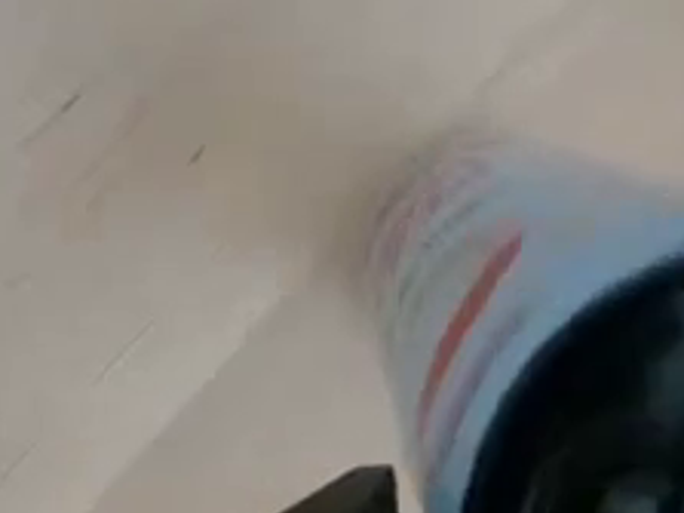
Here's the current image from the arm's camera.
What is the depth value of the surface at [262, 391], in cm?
24 cm
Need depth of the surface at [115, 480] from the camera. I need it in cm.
24 cm
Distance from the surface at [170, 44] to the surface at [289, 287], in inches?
2 in
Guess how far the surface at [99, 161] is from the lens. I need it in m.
0.22 m
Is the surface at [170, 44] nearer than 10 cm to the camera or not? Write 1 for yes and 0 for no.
0
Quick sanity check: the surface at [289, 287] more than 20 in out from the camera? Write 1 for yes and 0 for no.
0
